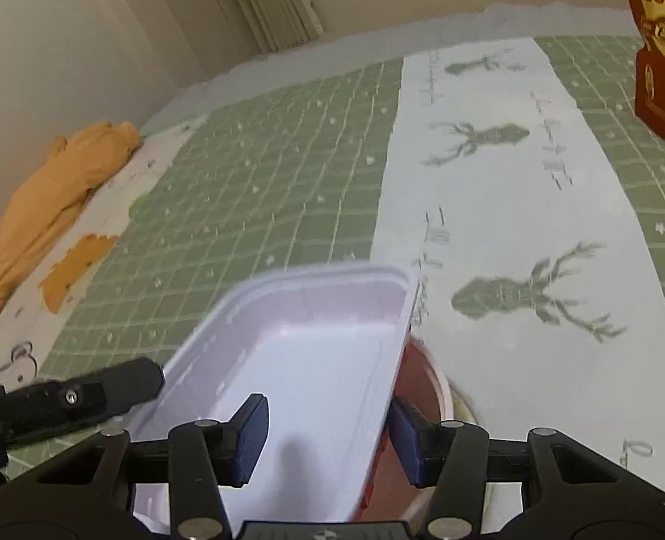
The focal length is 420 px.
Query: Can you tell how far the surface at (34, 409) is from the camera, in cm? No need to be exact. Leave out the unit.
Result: 13
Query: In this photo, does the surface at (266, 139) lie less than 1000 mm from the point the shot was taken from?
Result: yes
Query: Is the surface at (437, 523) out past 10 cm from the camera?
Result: no
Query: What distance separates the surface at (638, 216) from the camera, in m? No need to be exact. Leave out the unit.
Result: 0.36
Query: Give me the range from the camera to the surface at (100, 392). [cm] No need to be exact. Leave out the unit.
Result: 15
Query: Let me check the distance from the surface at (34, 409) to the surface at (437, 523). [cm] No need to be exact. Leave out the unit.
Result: 15
